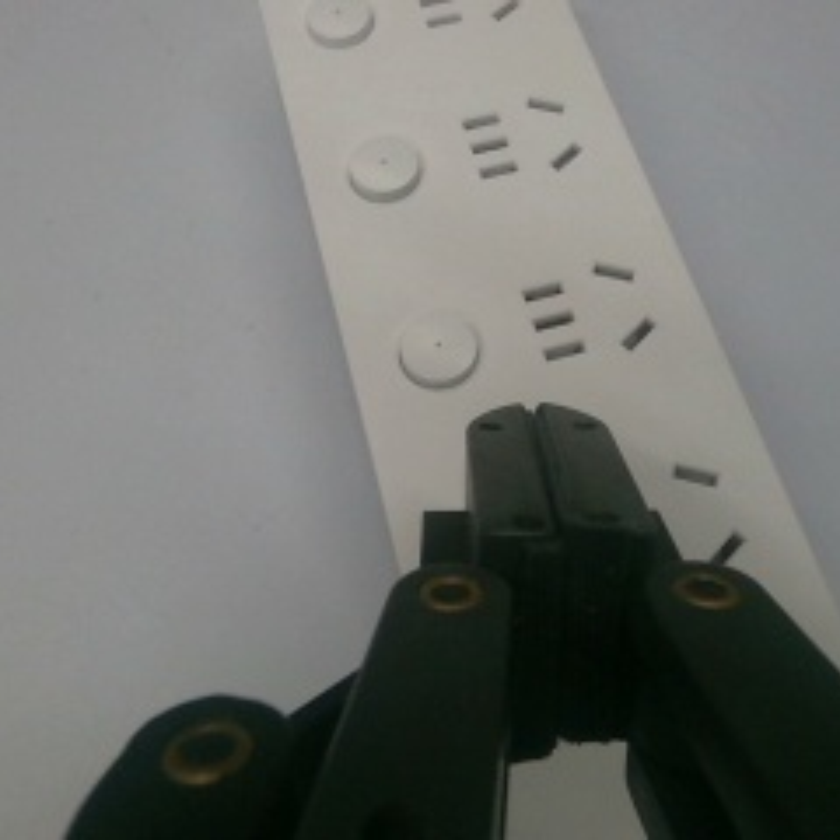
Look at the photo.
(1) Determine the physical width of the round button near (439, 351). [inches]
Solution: 0.5 in
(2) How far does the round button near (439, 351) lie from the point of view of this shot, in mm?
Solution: 138 mm
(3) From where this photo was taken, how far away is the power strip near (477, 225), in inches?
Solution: 5.9 in
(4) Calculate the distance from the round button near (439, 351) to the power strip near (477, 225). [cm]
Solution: 2.9 cm
